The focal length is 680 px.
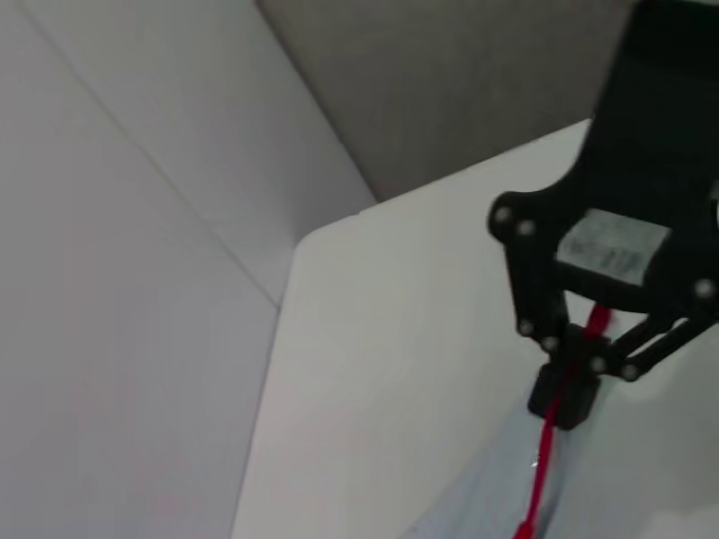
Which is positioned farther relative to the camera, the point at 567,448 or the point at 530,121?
the point at 530,121

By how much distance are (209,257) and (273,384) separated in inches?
5.25

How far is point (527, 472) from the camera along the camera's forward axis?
0.440m

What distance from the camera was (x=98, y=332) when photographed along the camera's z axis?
49.2 centimetres

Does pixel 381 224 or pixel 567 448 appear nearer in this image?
pixel 567 448

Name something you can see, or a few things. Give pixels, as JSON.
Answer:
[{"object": "zipper", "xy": [539, 473]}]

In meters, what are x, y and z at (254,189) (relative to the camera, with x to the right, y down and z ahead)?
(-0.107, -0.092, 0.753)

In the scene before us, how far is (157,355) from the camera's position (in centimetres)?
54.0

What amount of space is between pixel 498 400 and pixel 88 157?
1.184 feet

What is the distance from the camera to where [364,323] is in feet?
2.073

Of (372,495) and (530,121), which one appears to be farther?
(530,121)

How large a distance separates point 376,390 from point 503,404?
0.116m

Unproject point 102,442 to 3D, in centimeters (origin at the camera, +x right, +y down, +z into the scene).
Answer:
(-16.9, 11.6, 46.8)

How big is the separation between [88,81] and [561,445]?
453mm

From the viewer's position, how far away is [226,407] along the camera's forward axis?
1.958 ft

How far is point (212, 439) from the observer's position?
1.866 ft

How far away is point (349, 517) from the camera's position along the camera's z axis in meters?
0.492

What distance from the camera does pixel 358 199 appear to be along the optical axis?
1.035 meters
